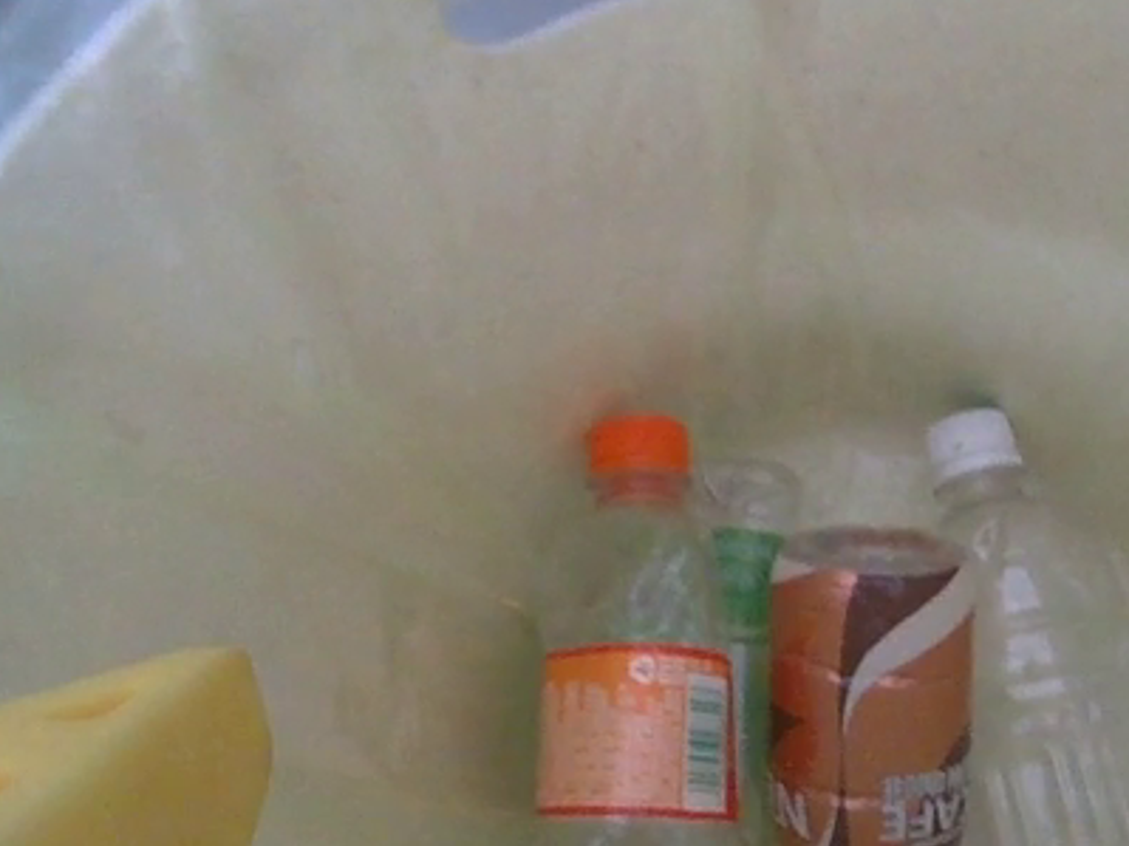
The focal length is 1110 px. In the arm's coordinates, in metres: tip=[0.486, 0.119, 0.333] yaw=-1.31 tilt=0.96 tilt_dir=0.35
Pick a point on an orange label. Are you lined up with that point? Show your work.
Orange label: pixel (638, 714)
Where the gripper would land if it went straight down: (836, 829)
Error right in the image: about -0.048 m
Error up in the image: about 0.027 m
Image right, in the arm's axes = (cos(yaw), sin(yaw)) = (cos(-1.31), sin(-1.31)) = (0.258, -0.966)
Image up, in the arm's axes = (-sin(yaw), cos(yaw)) = (0.966, 0.258)
Move = error right * image right + error up * image up = -0.048 * (0.258, -0.966) + 0.027 * (0.966, 0.258) = (0.014, 0.053) m
Target = tip + move = (0.486, 0.119) + (0.014, 0.053) = (0.500, 0.172) m
Length of the move = sqrt(0.014^2 + 0.053^2) = 0.055 m
Lined up (within 0.02 m)? 0.055 >= 0.02, so no
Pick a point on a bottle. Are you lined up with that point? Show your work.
Bottle: pixel (638, 841)
Where the gripper would land if it went straight down: (836, 829)
Error right in the image: about -0.048 m
Error up in the image: about -0.003 m
Image right, in the arm's axes = (cos(yaw), sin(yaw)) = (cos(-1.31), sin(-1.31)) = (0.258, -0.966)
Image up, in the arm's axes = (-sin(yaw), cos(yaw)) = (0.966, 0.258)
Move = error right * image right + error up * image up = -0.048 * (0.258, -0.966) + (-0.003) * (0.966, 0.258) = (-0.015, 0.046) m
Target = tip + move = (0.486, 0.119) + (-0.015, 0.046) = (0.471, 0.165) m
Length of the move = sqrt((-0.015)^2 + 0.046^2) = 0.048 m
Lined up (within 0.02 m)? 0.048 >= 0.02, so no
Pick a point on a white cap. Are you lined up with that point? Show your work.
White cap: pixel (971, 442)
Where the gripper would land if it went straight down: (836, 829)
Error right in the image: about 0.054 m
Error up in the image: about 0.120 m
Image right, in the arm's axes = (cos(yaw), sin(yaw)) = (cos(-1.31), sin(-1.31)) = (0.258, -0.966)
Image up, in the arm's axes = (-sin(yaw), cos(yaw)) = (0.966, 0.258)
Move = error right * image right + error up * image up = 0.054 * (0.258, -0.966) + 0.120 * (0.966, 0.258) = (0.130, -0.021) m
Target = tip + move = (0.486, 0.119) + (0.130, -0.021) = (0.616, 0.098) m
Length of the move = sqrt(0.130^2 + (-0.021)^2) = 0.132 m
Lined up (within 0.02 m)? 0.132 >= 0.02, so no
